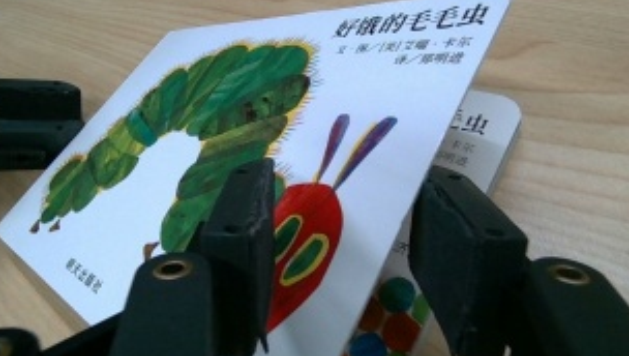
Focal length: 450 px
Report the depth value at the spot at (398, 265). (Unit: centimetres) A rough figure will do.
Around 12 cm
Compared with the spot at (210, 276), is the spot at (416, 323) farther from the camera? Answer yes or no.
Yes
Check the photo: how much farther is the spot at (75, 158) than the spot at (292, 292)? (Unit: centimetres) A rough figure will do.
Around 11 cm
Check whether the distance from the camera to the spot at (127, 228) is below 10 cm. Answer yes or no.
No
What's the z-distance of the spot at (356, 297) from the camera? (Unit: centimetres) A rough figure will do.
Around 9 cm
